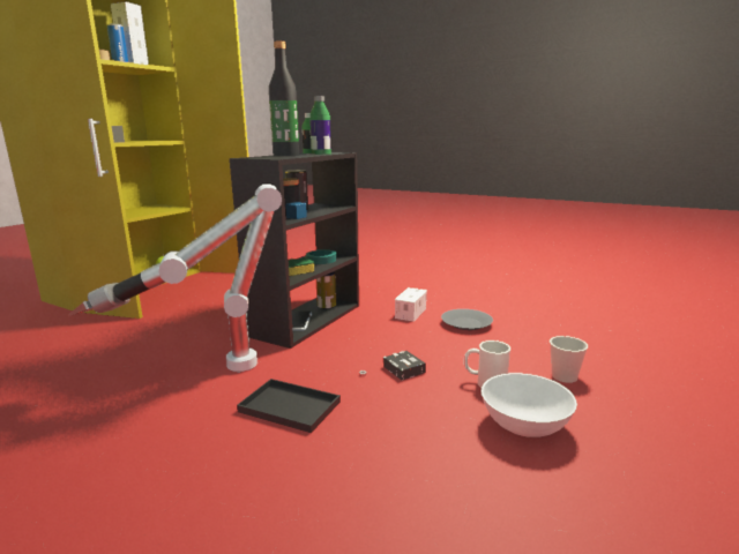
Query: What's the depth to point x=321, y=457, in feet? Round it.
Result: about 3 ft
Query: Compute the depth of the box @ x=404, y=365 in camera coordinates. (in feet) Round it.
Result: about 4 ft
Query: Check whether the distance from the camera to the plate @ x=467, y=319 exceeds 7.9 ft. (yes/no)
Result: no
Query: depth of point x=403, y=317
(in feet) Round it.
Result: about 5 ft
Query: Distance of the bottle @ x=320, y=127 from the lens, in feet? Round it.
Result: about 5 ft
